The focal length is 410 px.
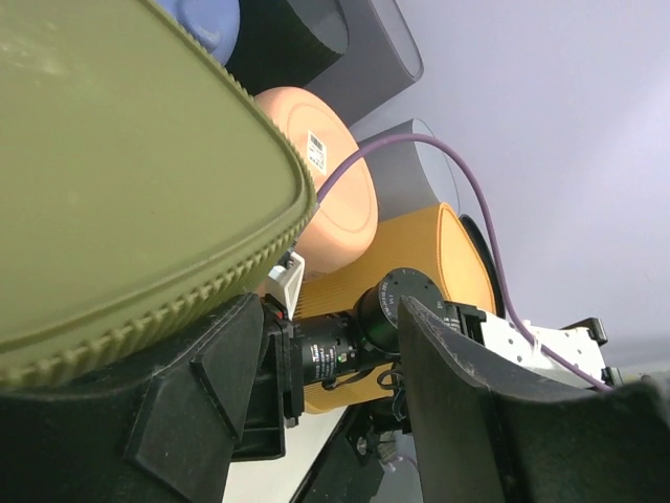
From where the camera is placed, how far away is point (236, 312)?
11.9 centimetres

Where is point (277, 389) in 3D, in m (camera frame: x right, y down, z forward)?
(-0.043, 0.094, 0.287)

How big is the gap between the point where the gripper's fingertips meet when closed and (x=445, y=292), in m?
0.339

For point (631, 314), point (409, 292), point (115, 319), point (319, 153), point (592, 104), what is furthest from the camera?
point (631, 314)

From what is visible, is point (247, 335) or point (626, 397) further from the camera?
point (247, 335)

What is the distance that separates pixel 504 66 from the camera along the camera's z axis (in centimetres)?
78.5

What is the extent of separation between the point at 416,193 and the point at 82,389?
63.0 centimetres

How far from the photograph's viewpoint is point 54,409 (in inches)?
1.77

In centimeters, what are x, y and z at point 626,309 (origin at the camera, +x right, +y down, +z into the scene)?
(60.9, 11.5, 86.0)

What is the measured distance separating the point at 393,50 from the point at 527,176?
15.87 inches

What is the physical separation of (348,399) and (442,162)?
17.87 inches

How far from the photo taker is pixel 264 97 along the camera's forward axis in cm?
39.9

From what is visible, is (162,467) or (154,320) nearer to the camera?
(162,467)

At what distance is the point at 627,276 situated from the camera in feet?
2.746

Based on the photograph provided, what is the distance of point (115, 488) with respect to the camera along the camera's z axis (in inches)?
2.44

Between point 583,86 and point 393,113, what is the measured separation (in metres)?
0.364

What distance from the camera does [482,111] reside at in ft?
2.715

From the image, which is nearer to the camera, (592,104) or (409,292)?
(409,292)

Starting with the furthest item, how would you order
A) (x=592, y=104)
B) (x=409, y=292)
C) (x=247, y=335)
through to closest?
(x=592, y=104)
(x=409, y=292)
(x=247, y=335)

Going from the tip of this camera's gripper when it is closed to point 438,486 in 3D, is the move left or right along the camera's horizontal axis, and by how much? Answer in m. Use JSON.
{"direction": "right", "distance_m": 0.026}

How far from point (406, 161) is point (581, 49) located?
407 mm

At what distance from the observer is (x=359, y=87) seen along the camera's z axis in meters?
0.663

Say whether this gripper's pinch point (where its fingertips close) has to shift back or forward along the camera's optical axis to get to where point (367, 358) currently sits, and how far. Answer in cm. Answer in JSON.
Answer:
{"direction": "forward", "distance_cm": 19.5}

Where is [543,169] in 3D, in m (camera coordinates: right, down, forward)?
(0.413, -0.174, 0.823)

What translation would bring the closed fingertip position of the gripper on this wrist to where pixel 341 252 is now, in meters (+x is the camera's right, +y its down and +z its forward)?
(0.007, -0.020, 0.275)

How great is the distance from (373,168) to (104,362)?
2.028ft

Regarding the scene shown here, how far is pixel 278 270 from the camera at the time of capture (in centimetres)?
31.1
